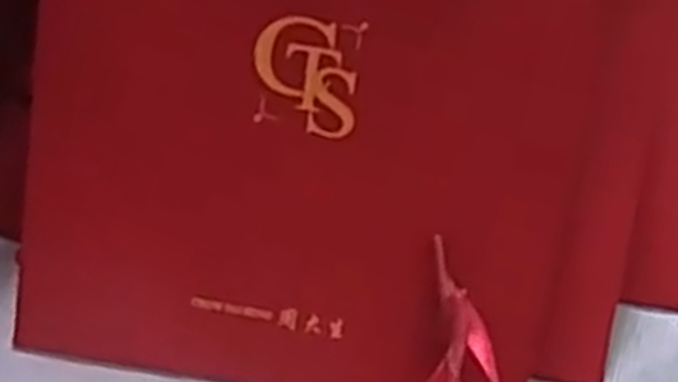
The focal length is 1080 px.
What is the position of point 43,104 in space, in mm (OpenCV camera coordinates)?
(-76, -22, 281)

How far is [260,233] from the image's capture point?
284 mm

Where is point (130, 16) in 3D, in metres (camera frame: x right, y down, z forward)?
(-0.052, -0.044, 0.271)

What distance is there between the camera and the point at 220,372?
0.30 metres

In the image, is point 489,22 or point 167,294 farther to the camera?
point 167,294

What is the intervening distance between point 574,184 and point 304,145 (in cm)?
7.0

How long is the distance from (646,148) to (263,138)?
0.335ft

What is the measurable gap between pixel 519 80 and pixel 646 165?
0.05 metres

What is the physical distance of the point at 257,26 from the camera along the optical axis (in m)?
0.27

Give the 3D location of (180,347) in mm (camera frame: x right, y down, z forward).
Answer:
(-42, 42, 295)

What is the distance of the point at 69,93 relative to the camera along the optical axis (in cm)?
27.9

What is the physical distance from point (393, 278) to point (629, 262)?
66 mm

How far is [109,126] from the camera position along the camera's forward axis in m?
0.28

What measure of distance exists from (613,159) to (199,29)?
0.365ft

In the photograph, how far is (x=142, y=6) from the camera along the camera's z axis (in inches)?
10.65

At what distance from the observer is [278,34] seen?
0.27 metres

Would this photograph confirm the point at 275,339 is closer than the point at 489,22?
No

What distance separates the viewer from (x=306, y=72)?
10.65 inches

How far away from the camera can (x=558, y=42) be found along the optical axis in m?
0.26

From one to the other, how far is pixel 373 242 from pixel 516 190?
39mm
